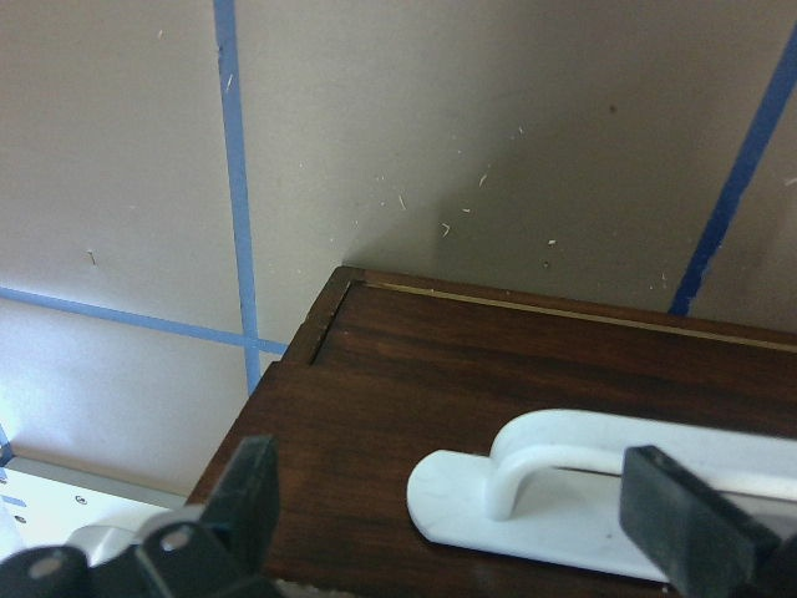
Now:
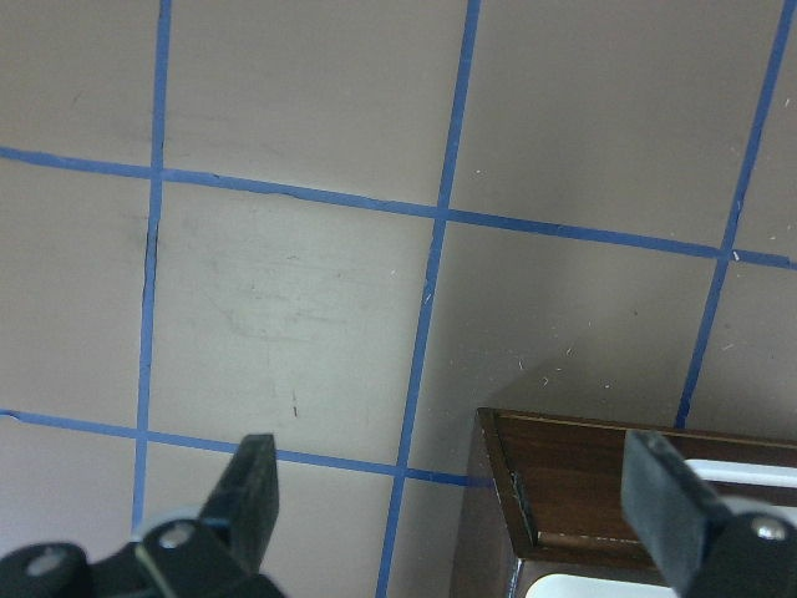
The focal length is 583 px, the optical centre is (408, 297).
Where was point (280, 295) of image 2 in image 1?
[10, 79]
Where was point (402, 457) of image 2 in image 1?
[249, 325]
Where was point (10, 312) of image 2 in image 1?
out of view
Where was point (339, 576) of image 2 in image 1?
[207, 448]
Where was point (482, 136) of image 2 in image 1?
out of view
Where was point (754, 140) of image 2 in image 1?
out of view
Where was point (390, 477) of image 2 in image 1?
[239, 349]
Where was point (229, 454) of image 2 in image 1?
[35, 303]
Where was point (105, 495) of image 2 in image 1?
out of view
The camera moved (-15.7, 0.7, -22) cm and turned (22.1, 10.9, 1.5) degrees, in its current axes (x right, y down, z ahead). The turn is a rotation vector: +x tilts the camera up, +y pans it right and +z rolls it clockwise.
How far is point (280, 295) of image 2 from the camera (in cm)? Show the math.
Match in image 1: (10, 79)
Lens distortion: small
Corrected for the turn = (10, 79) rotated by (-22.1, -10.9, -1.5) degrees = (-146, 311)
Parallax in x = -146 − 280 = -426 px
Pixels from centre = -146 − 408 = -554 px
Depth = (focal length × move right − pixels from centre × move ahead) ÷ parallax = (583 × (-15.7) − (-554) × (-22)) ÷ (-426) = (-9153.1 − 12188) ÷ (-426) = -21341.1 ÷ (-426) = 50.1 cm
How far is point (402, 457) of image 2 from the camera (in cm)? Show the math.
Match in image 1: (249, 325)
Lens distortion: small
Corrected for the turn = (249, 325) rotated by (-22.1, -10.9, -1.5) degrees = (99, 587)
Parallax in x = 99 − 402 = -303 px
Pixels from centre = 99 − 408 = -309 px
Depth = (focal length × move right − pixels from centre × move ahead) ÷ parallax = (583 × (-15.7) − (-309) × (-22)) ÷ (-303) = (-9153.1 − 6798) ÷ (-303) = -15951.1 ÷ (-303) = 52.6 cm
